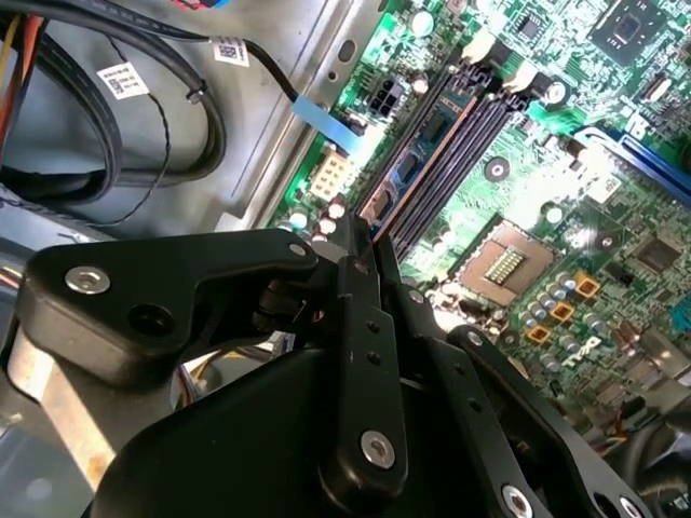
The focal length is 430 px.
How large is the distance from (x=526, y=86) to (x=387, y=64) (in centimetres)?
5.6

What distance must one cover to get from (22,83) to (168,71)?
58 millimetres

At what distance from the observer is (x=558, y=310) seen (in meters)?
0.234

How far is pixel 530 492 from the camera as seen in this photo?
0.067 meters

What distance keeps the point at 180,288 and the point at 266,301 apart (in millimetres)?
30

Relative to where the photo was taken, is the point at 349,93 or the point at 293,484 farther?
the point at 349,93

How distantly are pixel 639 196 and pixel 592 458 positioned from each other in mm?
168

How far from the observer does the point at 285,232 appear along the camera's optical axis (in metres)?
0.118

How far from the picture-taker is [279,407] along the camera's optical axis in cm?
7.1

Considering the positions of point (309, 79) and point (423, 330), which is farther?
point (309, 79)

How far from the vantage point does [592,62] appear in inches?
6.95

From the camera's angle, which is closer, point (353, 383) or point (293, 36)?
point (353, 383)

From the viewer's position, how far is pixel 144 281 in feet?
0.244

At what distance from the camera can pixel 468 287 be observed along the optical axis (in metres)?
0.229

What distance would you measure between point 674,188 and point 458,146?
101mm

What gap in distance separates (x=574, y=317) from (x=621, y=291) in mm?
28

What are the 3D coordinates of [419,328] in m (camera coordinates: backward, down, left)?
(-0.110, 0.018, -0.019)

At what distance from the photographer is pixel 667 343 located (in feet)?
0.798

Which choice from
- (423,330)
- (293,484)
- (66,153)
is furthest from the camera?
(66,153)

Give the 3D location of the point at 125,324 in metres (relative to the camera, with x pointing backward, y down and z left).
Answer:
(-0.065, 0.010, 0.033)

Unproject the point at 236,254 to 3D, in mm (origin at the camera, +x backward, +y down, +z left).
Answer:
(-95, -1, 24)

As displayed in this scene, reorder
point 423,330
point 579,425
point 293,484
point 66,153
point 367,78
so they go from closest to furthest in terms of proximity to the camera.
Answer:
point 293,484 → point 423,330 → point 367,78 → point 66,153 → point 579,425

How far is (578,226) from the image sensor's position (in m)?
0.215
